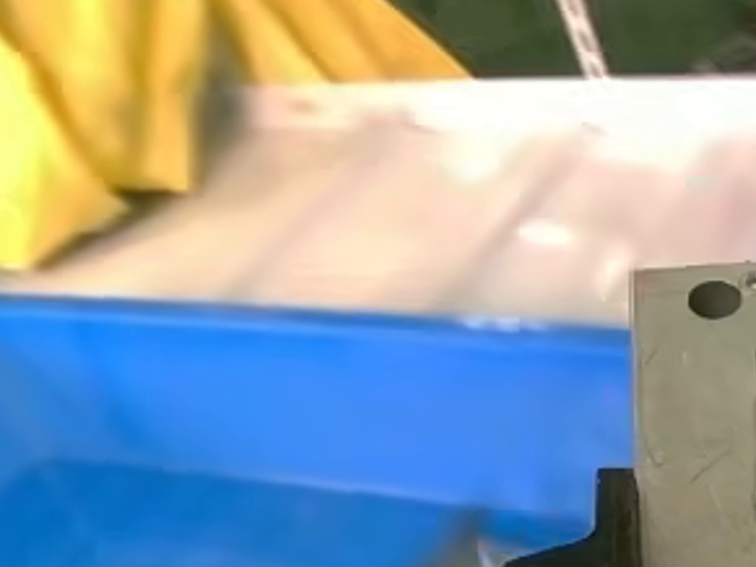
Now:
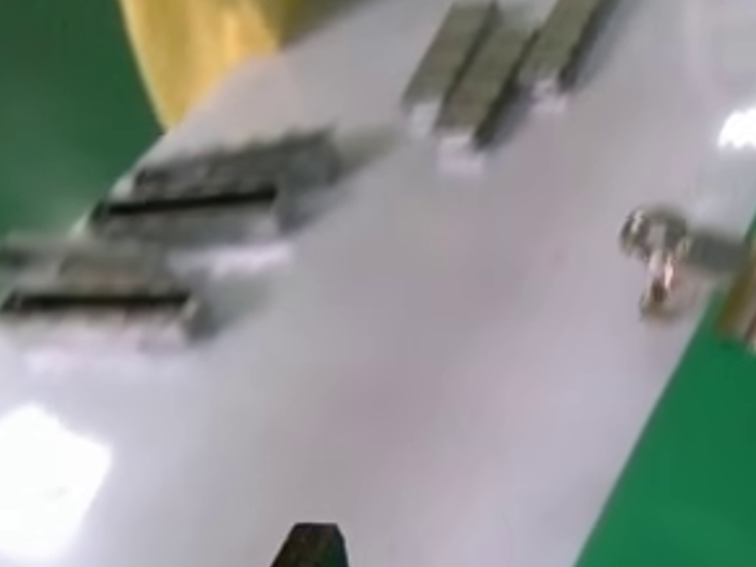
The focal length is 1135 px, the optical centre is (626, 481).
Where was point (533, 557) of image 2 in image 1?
out of view
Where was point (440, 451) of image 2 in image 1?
out of view
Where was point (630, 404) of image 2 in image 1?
out of view
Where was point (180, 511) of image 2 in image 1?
out of view
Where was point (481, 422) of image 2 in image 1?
out of view
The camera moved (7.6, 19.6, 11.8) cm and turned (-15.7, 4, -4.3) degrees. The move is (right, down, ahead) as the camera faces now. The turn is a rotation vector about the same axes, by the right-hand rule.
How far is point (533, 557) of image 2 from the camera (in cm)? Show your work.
In image 1: out of view, so can't triangulate
Estimated depth ≈ 44.1 cm
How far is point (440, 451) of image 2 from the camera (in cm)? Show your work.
In image 1: out of view, so can't triangulate
Estimated depth ≈ 48.3 cm
